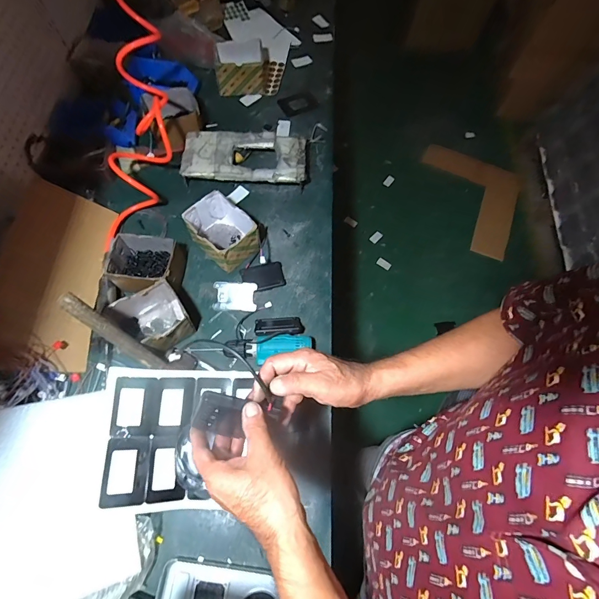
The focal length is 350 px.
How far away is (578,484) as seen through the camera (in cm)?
19.2

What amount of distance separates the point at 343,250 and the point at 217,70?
91.8cm

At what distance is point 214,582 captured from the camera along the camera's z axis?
0.613 metres

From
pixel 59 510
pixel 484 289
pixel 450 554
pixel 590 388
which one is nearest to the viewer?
pixel 590 388

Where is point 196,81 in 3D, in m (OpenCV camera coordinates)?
(-0.295, -0.626, 1.016)

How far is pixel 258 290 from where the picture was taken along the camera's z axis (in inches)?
32.07

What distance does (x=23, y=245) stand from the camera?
707mm

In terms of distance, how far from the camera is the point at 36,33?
0.822 metres

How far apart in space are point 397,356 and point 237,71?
94.3 cm

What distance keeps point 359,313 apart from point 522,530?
1400 mm

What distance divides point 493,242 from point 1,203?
1908 millimetres

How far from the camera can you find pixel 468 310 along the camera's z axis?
1.604 meters

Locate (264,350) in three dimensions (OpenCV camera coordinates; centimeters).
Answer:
(-7.3, 10.6, 73.3)

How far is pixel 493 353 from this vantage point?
415mm

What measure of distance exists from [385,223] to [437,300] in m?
0.473

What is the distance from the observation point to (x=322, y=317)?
2.680 feet

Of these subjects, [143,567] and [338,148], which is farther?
[338,148]

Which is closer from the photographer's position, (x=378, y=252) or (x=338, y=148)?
(x=378, y=252)

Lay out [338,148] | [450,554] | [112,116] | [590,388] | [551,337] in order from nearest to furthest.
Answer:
[590,388], [450,554], [551,337], [112,116], [338,148]

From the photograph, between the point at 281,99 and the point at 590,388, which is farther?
the point at 281,99

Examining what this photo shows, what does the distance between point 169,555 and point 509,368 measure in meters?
0.639

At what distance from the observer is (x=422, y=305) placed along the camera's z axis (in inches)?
63.81

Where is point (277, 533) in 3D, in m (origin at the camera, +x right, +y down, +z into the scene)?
(-0.020, 0.209, 0.315)
